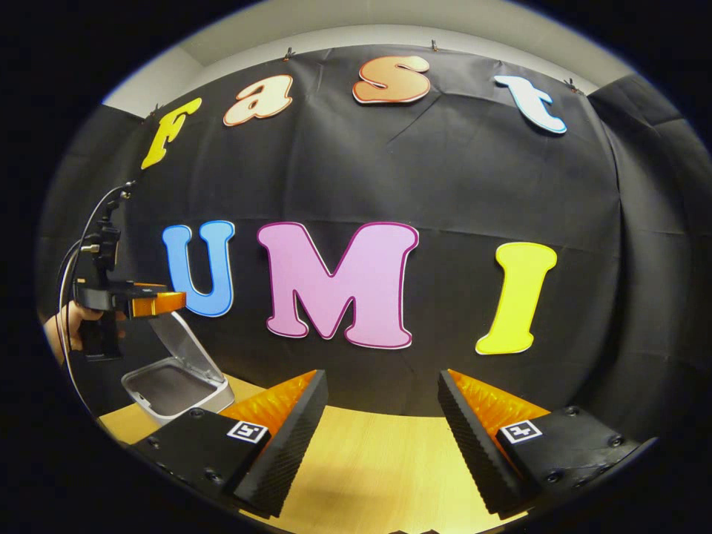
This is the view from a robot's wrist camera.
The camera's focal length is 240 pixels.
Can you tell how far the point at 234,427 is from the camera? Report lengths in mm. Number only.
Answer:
62
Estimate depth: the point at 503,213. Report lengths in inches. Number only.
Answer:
16.1
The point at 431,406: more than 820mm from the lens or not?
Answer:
No
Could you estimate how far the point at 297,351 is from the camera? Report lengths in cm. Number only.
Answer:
57.5
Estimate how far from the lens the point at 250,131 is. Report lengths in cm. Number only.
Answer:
49.0
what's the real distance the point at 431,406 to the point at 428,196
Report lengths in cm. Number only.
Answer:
62.5
